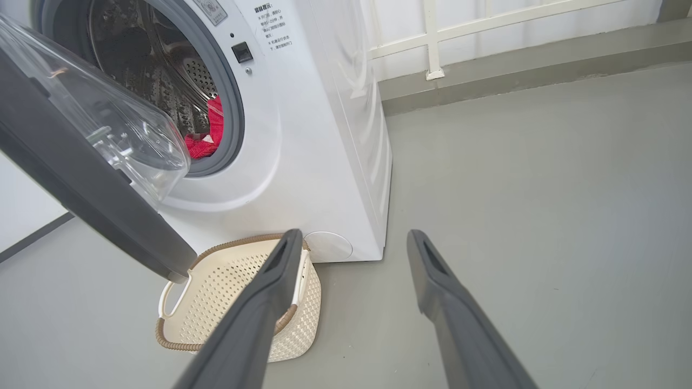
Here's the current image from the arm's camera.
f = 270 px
(1) depth from camera for the seal at <232, 137>
Measure in cm.
Solution: 42.9
(2) Tell me if the white railing at <432, 38> is nearer to the camera than 200 cm. (Y/N)
Solution: Y.
(3) Estimate how far from the lens the cream basket at <216, 292> is. Measure in cm.
Solution: 59.1
(4) I'd like the distance from the camera to the spot at pixel <480, 186>. Measure in cm.
Solution: 65.0
(5) What's the camera's distance to the spot at pixel <389, 104> (cm)?
Solution: 104.6
(6) The spot at pixel <596, 328> or the spot at pixel <197, 105>: which one is nearer the camera?
Solution: spot at pixel <596, 328>
(7) How far is it from the white railing at <432, 38> over to the seal at <232, 137> (cm)?
Solution: 88.4
